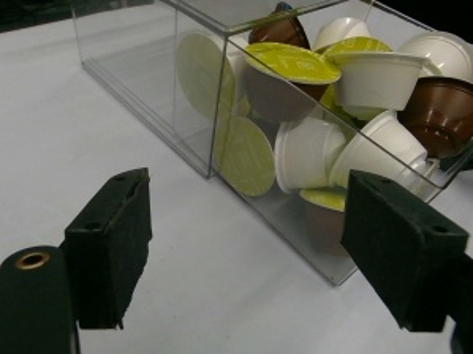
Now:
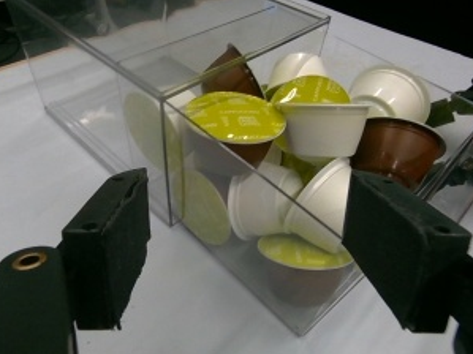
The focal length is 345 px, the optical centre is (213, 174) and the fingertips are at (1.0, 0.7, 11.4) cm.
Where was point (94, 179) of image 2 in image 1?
[130, 132]
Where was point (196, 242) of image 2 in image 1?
[233, 195]
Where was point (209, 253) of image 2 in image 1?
[246, 205]
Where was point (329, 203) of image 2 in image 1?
[378, 151]
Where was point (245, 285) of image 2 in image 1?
[280, 238]
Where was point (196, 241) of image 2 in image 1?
[233, 193]
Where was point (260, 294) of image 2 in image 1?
[296, 245]
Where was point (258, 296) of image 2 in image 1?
[295, 247]
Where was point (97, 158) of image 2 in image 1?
[134, 113]
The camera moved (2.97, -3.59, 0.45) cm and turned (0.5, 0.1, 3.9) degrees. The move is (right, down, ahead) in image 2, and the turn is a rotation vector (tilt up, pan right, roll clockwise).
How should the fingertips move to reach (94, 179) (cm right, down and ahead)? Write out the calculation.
In image 1: (130, 132)
Lens distortion: small
Corrected for the turn = (130, 132) rotated by (-0.5, -0.1, -3.9) degrees = (127, 141)
Parallax in y = 141 - 179 = -38 px
Pixels from centre = 141 - 174 = -33 px
Depth = (focal length × move down - pixels from centre × move ahead) / parallax = (345 × (-3.59) - (-33) × 0.45) / (-38) = (-1238.55 - (-14.85)) / (-38) = -1223.7 / (-38) = 32.2 cm
Right of the camera = (x - centre x) × depth / focal length = (94 - 213) × 32.2 / 345 = -11.1 cm
Down from the camera = (y - centre y) × depth / focal length = (179 - 174) × 32.2 / 345 = 0.5 cm
From the fingertips = (right, down, depth) - fingertips = (-11.1, 0.5, 32.2) - (1.0, 0.7, 11.4) = (-12.1, -0.2, 20.8) cm
Is that point where the fingertips would close? no
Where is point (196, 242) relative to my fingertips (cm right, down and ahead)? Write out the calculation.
In image 1: (233, 195)
Lens distortion: small
Corrected for the turn = (233, 195) rotated by (-0.5, -0.1, -3.9) degrees = (234, 197)
Parallax in y = 197 - 242 = -45 px
Pixels from centre = 197 - 174 = 23 px
Depth = (focal length × move down - pixels from centre × move ahead) / parallax = (345 × (-3.59) - 23 × 0.45) / (-45) = (-1238.55 - 10.35) / (-45) = -1248.9 / (-45) = 27.8 cm
Right of the camera = (x - centre x) × depth / focal length = (196 - 213) × 27.8 / 345 = -1.4 cm
Down from the camera = (y - centre y) × depth / focal length = (242 - 174) × 27.8 / 345 = 5.5 cm
From the fingertips = (right, down, depth) - fingertips = (-1.4, 5.5, 27.8) - (1.0, 0.7, 11.4) = (-2.4, 4.8, 16.4) cm
Is that point where the fingertips would close? no
